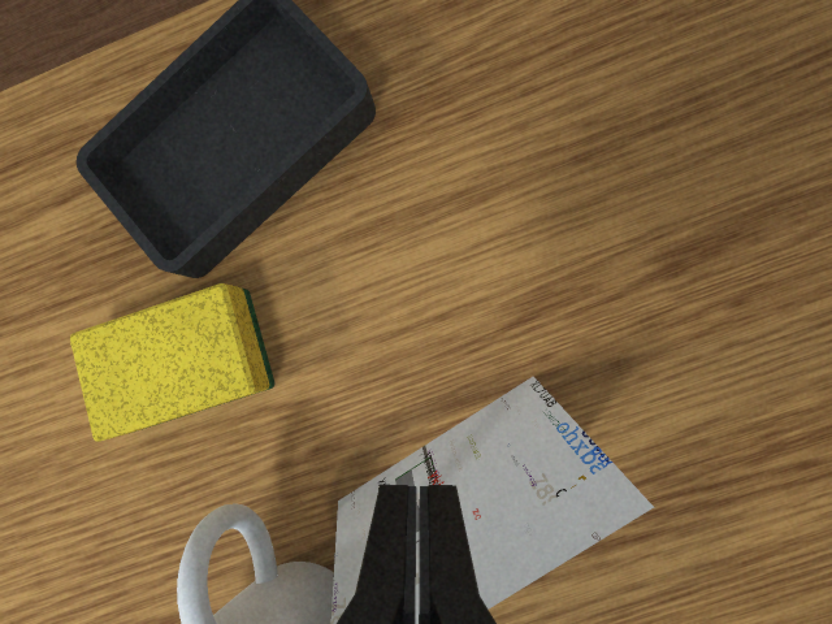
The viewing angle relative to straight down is 7°.
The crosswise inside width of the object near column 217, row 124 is 7.5 centimetres.
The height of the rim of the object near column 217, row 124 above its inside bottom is 1.8 centimetres.
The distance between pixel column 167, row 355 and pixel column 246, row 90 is 14.8 centimetres.
